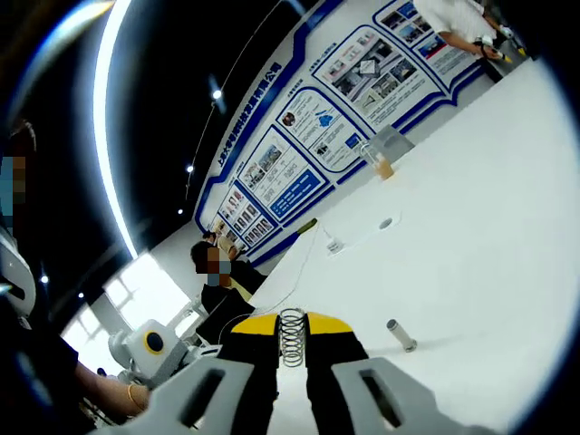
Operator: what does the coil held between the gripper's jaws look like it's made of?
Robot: it looks like it's made of metal wire.
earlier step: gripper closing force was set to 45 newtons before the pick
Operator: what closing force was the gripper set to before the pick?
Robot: 45 newtons
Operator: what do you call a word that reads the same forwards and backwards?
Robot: a palindrome
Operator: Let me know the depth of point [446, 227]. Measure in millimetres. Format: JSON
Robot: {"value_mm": 250}
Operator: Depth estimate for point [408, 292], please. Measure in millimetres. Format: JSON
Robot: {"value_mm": 227}
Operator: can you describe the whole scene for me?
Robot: a gripper is over a big white table in a bright room, with a coiled spring at its tips and a small metallic cylinder nearby. the view is tilted, and there are blue and white display boards on the wall, people around the table and a robot arm off to the left.
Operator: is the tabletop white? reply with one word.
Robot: yes
